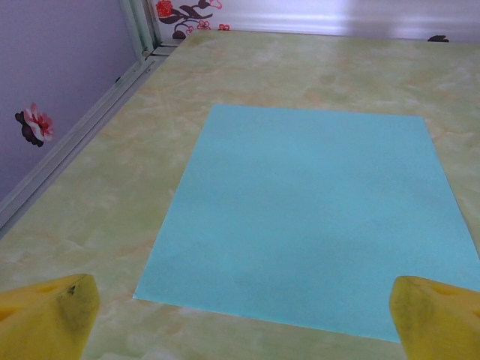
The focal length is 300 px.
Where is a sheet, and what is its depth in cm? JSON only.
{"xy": [315, 217], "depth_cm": 19.9}
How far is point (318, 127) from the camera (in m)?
0.27
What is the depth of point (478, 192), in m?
0.21
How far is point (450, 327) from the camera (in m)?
0.07
